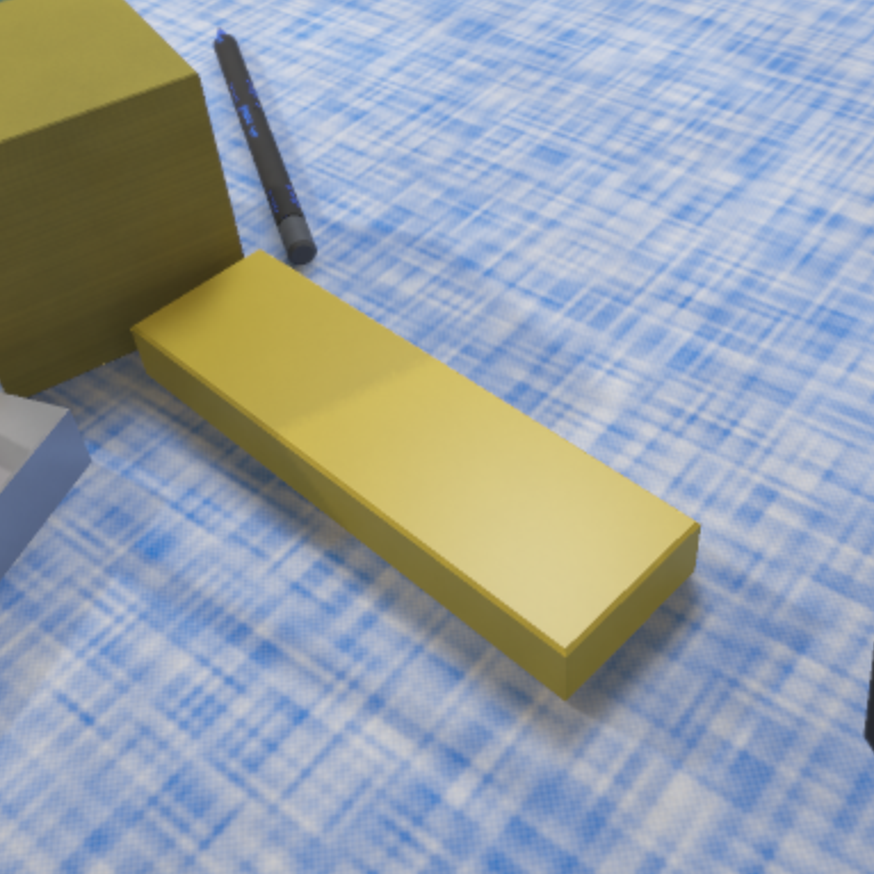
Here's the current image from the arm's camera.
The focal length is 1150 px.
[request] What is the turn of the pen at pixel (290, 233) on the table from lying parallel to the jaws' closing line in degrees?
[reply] 75 degrees
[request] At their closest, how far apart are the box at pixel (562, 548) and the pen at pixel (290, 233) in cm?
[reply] 1.1 cm
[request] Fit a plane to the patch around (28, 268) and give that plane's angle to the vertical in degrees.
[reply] 0 degrees
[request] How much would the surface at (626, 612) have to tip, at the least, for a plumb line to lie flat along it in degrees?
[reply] 1 degree
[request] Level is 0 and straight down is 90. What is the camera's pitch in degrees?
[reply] 46 degrees
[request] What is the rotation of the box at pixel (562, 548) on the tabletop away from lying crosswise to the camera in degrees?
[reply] 45 degrees
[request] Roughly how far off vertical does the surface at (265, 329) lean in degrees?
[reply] 90 degrees
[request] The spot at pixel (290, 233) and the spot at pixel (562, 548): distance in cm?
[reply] 11.9 cm
